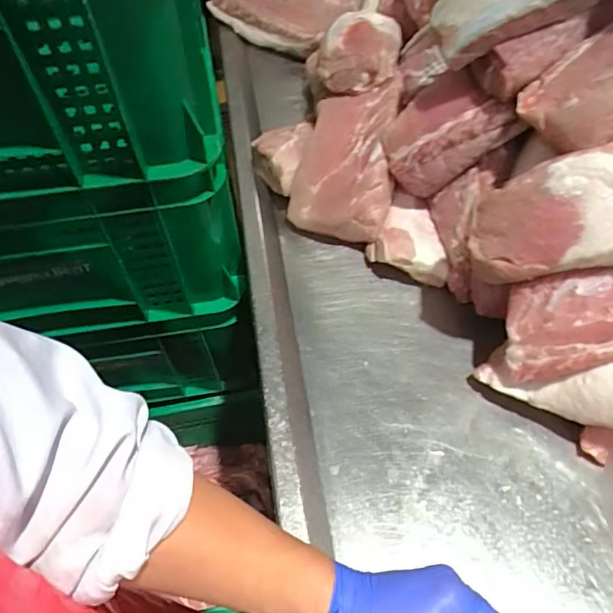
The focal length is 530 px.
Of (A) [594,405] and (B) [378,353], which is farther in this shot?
(B) [378,353]

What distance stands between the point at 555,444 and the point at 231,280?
18.13 inches

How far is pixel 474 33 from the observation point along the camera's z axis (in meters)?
0.619

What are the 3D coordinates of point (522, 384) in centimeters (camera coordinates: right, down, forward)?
(23.8, 8.6, 58.3)

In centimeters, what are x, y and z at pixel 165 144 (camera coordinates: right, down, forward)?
(-14.4, -16.5, 54.7)

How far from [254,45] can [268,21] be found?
2.12 inches

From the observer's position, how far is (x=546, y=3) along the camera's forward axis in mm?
584

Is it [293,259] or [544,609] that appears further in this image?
[293,259]

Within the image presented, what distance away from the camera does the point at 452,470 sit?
0.571 metres

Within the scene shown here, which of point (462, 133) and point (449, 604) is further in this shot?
point (462, 133)

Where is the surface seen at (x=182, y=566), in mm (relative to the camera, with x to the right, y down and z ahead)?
(-81, 170, 343)

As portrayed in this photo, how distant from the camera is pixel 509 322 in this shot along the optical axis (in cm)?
58.2

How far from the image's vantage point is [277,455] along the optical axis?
0.555m

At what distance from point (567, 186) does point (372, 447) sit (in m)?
0.337

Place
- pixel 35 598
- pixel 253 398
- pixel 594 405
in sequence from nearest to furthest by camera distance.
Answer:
pixel 35 598
pixel 594 405
pixel 253 398

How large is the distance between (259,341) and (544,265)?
327 millimetres

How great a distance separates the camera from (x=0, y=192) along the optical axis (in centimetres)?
54.5

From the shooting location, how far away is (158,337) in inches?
30.93

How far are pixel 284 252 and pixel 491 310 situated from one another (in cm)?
29.2

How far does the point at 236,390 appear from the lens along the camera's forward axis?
3.179ft

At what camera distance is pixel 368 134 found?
0.738 metres

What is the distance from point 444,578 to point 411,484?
0.649 ft

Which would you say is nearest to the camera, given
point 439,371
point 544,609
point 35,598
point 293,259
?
point 35,598
